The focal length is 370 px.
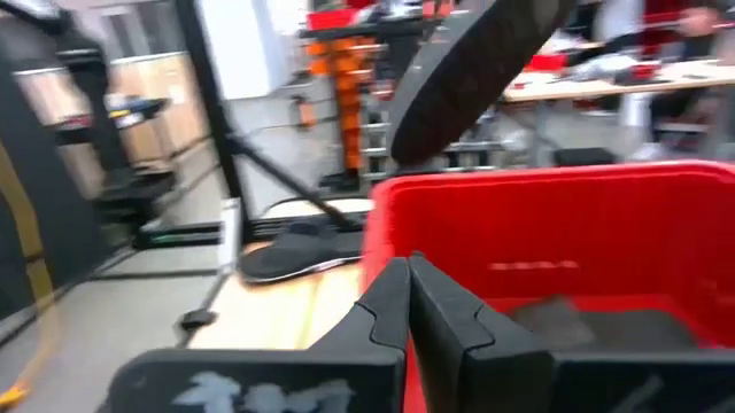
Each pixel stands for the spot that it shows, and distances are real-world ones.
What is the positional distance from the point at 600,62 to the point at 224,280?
102.71 inches

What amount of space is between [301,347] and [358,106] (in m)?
2.303

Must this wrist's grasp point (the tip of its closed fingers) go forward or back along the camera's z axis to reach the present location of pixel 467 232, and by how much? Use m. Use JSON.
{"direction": "forward", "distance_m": 0.413}

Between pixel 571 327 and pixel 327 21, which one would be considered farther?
pixel 327 21

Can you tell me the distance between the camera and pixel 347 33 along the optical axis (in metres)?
2.413

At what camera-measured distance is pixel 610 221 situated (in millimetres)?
487

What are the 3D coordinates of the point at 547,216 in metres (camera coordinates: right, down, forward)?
(0.238, 0.008, 0.496)

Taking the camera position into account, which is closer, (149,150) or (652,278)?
(652,278)

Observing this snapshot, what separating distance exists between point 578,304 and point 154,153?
3.683 m

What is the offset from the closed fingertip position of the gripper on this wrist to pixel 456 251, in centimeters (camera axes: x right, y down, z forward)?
(11.5, 4.2, 43.0)

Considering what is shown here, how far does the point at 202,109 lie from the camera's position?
0.682 metres

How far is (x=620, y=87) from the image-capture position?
2113 millimetres

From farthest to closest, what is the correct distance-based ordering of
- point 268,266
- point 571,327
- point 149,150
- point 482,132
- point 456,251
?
point 149,150 > point 482,132 > point 268,266 > point 456,251 > point 571,327

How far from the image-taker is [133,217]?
2.634 feet

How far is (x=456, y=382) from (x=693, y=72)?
119.36 inches

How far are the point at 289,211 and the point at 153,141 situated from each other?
305.8 centimetres

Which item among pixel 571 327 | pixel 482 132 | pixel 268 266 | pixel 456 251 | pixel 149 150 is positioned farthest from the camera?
pixel 149 150

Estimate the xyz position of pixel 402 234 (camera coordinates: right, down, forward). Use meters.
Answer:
(0.046, 0.034, 0.513)

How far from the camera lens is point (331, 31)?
247.5cm

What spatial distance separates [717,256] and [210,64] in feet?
2.597

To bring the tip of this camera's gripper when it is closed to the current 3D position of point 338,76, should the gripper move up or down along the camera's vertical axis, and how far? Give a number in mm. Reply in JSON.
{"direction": "up", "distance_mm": 953}

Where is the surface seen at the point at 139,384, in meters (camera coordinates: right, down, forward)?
(-0.022, 0.017, 0.035)

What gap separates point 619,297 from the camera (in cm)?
52.4

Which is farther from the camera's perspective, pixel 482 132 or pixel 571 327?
pixel 482 132

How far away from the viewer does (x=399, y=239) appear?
0.508m

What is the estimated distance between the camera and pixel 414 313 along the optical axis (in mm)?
87

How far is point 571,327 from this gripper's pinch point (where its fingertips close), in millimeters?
404
